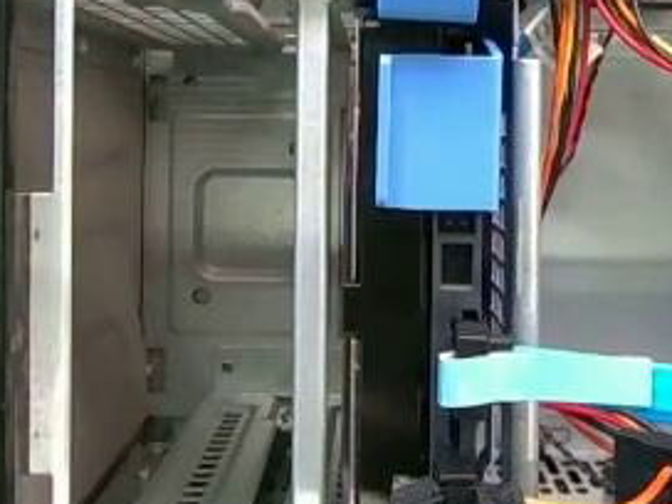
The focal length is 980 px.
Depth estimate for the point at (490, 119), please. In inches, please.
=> 6.4 in.
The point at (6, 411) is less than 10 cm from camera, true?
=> No.
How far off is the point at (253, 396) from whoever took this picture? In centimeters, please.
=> 32.3 cm.
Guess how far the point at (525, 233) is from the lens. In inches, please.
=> 6.9 in.
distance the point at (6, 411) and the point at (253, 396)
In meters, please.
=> 0.171 m.
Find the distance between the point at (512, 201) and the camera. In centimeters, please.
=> 17.5 cm.
